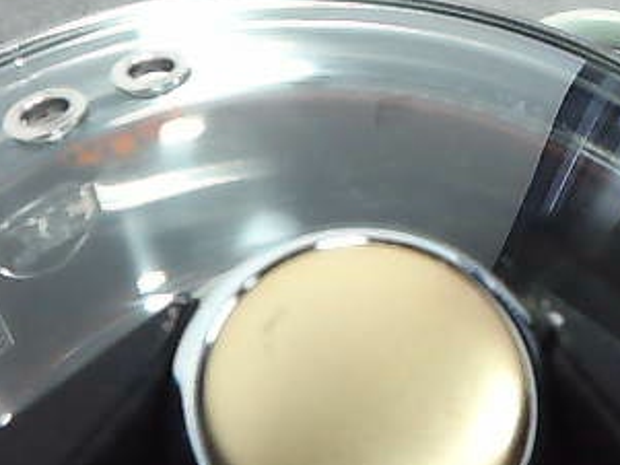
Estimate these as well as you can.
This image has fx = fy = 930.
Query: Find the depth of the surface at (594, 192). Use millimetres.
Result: Maybe 174 millimetres.
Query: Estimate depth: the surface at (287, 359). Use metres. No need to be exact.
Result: 0.11 metres, roughly.
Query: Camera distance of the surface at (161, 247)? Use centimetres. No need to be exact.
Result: I'd say 18 centimetres.
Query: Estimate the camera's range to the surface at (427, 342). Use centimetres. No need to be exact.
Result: I'd say 11 centimetres.
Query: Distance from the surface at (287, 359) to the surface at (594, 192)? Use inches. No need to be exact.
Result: That's roughly 4 inches.
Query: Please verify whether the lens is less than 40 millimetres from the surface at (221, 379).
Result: Nope.
